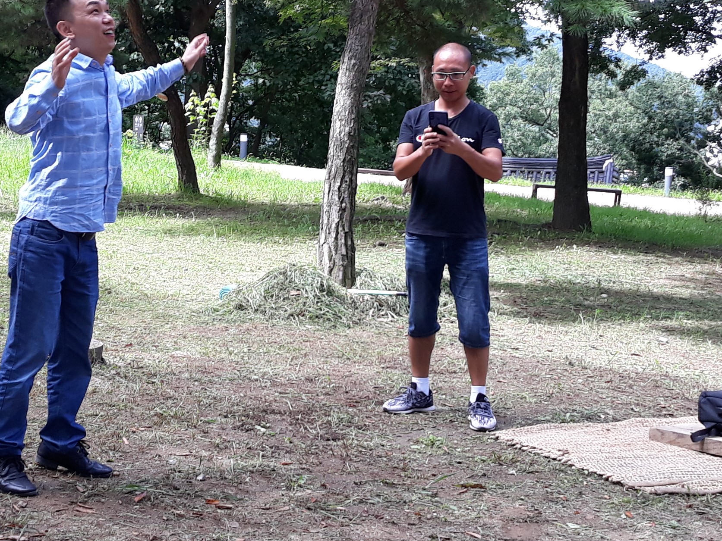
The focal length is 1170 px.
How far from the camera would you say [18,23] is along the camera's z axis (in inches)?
593

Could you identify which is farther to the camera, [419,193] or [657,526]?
[419,193]

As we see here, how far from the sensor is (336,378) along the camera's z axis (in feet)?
23.1

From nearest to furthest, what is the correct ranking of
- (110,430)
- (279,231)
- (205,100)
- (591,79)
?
(110,430) < (279,231) < (205,100) < (591,79)

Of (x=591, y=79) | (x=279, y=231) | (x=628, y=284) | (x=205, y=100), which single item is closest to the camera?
(x=628, y=284)

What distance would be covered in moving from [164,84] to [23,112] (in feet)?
2.24

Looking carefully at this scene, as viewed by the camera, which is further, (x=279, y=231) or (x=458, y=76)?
(x=279, y=231)

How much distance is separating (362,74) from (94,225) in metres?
6.27

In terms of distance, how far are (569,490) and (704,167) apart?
104ft

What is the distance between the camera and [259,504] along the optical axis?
4566 mm

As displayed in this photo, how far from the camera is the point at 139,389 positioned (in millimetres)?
6366

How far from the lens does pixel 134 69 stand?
34.2 m

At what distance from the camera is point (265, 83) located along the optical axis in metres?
33.1

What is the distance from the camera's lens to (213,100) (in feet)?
79.8

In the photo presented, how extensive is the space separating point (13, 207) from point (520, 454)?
1181 centimetres

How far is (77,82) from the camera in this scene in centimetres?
432

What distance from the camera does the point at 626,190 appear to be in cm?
3507

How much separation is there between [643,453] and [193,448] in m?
2.10

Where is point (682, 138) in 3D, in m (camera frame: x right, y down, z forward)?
(10.97, -4.56, 40.54)

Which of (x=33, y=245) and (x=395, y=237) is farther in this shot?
(x=395, y=237)

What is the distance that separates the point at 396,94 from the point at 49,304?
29.8 metres

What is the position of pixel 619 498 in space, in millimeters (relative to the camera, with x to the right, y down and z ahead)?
(1066, 940, 4973)

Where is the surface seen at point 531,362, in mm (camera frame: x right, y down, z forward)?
(1140, 611, 7970)
